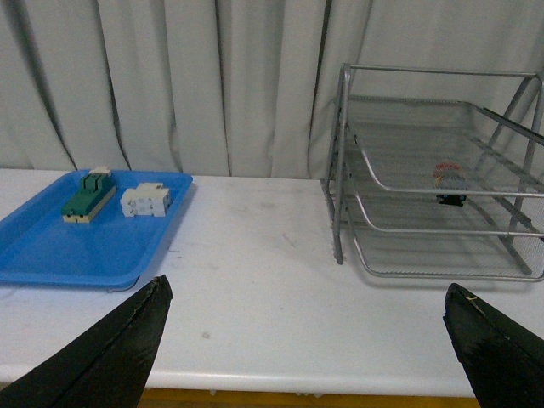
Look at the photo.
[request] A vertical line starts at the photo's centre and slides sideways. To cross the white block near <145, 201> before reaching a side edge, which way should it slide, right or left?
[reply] left
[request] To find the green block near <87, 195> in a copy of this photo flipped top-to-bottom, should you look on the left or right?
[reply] left
